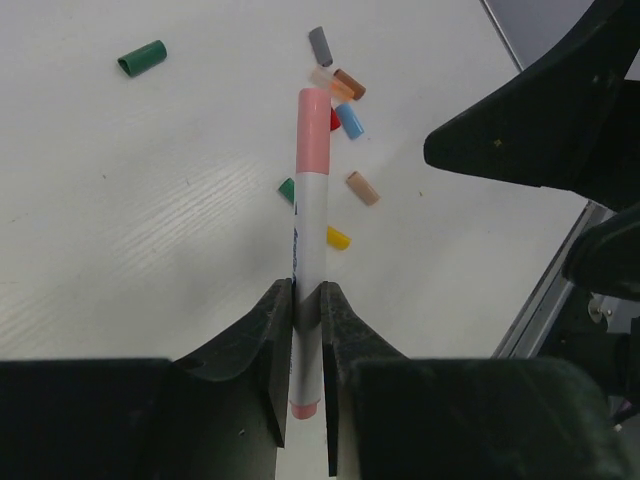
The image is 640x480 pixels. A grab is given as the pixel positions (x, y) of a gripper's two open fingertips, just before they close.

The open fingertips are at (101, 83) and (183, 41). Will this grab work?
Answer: Yes

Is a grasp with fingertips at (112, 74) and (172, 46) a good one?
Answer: Yes

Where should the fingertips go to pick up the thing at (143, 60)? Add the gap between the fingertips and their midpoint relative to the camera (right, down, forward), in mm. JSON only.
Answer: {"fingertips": [[105, 71], [177, 49]], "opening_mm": 52, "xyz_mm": [-119, -123, 257]}

